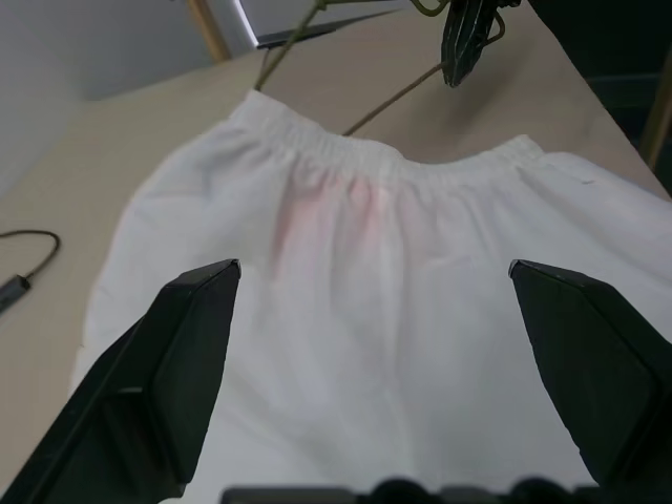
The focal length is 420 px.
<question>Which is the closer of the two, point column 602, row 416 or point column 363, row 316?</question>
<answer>Point column 602, row 416.</answer>
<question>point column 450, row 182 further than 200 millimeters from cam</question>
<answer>Yep.</answer>
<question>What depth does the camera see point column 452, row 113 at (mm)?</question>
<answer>417 millimeters.</answer>
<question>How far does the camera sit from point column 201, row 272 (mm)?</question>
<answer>91 millimeters.</answer>
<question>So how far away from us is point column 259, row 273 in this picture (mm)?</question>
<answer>308 millimeters.</answer>
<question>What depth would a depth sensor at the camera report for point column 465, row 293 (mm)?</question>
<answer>269 millimeters.</answer>
